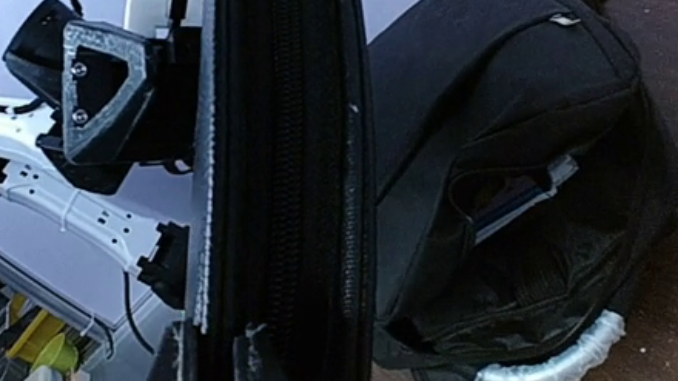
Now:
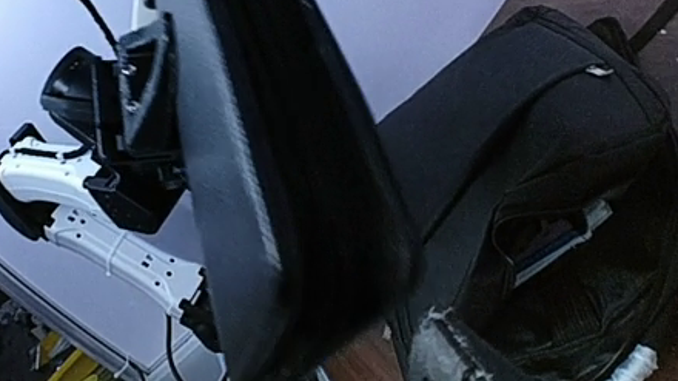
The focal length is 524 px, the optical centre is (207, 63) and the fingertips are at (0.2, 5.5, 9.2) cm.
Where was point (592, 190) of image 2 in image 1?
[556, 146]
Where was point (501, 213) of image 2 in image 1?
[458, 169]
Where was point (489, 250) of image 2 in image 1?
[446, 208]
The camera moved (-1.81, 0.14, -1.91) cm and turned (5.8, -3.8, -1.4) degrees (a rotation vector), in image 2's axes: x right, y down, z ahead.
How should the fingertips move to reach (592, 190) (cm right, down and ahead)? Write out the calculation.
Same point in image 1: (556, 146)
Lens distortion: too large to triangulate
Depth by eye ≈ 24.2 cm
Right of the camera ≈ 22.5 cm
Down from the camera ≈ 7.4 cm
From the fingertips = (right, down, depth) - fingertips = (22.5, 7.4, 24.2) - (0.2, 5.5, 9.2) = (22.3, 1.9, 15.0) cm
Would closing now pinch that exact spot? no
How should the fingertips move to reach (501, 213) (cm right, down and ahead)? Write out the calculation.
Same point in image 1: (458, 169)
Lens distortion: too large to triangulate
Depth by eye ≈ 27.2 cm
Right of the camera ≈ 17.7 cm
Down from the camera ≈ 9.0 cm
From the fingertips = (right, down, depth) - fingertips = (17.7, 9.0, 27.2) - (0.2, 5.5, 9.2) = (17.5, 3.5, 18.0) cm
Would closing now pinch that exact spot? no
